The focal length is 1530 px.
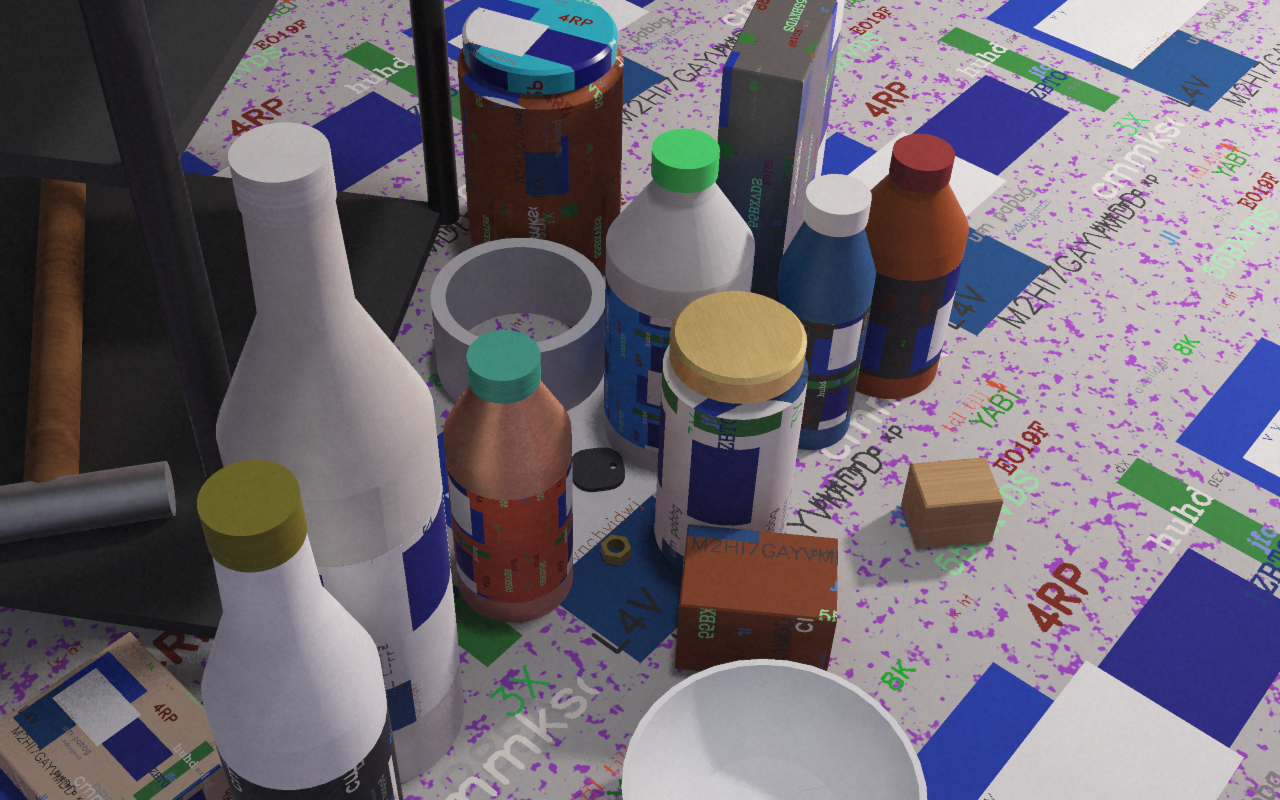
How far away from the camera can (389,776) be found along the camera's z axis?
1.811 feet

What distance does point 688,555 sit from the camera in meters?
0.675

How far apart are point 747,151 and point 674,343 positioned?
0.147m

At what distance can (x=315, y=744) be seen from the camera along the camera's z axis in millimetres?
500

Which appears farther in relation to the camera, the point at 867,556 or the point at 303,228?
the point at 867,556

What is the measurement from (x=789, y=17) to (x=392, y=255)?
0.269m

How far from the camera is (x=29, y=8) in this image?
0.569m

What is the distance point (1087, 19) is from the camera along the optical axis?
3.566 ft

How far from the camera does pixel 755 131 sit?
0.737m

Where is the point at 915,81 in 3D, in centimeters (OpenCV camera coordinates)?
(18.5, -21.4, 102.6)

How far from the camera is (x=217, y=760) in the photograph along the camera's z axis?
0.619 meters

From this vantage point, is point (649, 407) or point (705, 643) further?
point (649, 407)

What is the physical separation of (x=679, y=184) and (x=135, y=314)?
0.339m

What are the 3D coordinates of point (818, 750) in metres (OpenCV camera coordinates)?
(0.076, 0.150, 0.652)

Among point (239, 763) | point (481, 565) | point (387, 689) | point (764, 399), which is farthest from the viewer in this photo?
point (481, 565)

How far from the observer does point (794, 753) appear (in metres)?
0.654

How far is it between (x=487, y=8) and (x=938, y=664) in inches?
15.99

